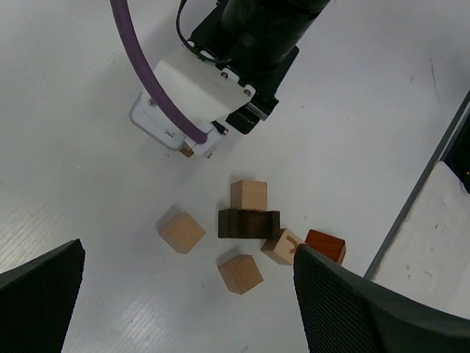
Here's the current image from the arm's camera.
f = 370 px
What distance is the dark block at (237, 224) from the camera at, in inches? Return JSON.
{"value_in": 15.2}
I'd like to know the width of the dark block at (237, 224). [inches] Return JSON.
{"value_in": 1.2}
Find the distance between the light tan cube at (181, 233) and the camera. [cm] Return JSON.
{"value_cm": 35.1}
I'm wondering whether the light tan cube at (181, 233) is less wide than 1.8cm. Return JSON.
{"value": false}
